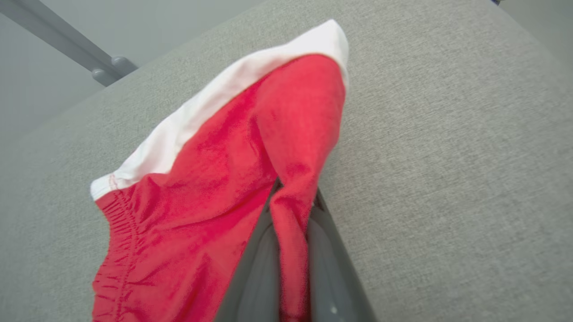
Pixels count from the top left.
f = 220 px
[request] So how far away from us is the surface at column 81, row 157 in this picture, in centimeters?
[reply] 22.8 centimeters
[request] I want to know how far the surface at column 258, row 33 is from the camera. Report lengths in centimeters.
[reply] 22.8 centimeters
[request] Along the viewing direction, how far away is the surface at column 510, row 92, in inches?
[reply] 5.8 inches
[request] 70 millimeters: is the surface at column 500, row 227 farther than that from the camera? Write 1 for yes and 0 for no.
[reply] 1
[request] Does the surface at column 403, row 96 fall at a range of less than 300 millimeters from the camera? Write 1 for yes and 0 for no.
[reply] 1
